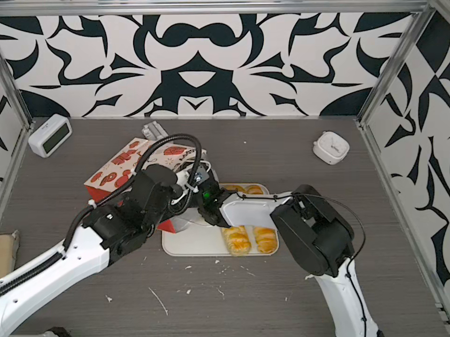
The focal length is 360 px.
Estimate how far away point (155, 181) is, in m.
0.558
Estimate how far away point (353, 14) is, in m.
0.998
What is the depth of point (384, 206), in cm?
103.9
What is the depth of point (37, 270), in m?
0.458
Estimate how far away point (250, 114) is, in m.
1.276
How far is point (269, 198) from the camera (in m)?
0.658
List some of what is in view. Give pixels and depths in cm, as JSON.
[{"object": "white digital clock", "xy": [51, 134], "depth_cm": 108.9}, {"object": "white round timer", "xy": [331, 147], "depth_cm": 111.0}]
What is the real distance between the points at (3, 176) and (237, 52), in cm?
83.6
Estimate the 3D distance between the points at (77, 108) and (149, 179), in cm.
77.7
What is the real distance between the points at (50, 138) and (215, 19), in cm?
60.2
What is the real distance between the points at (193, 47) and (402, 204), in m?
0.787
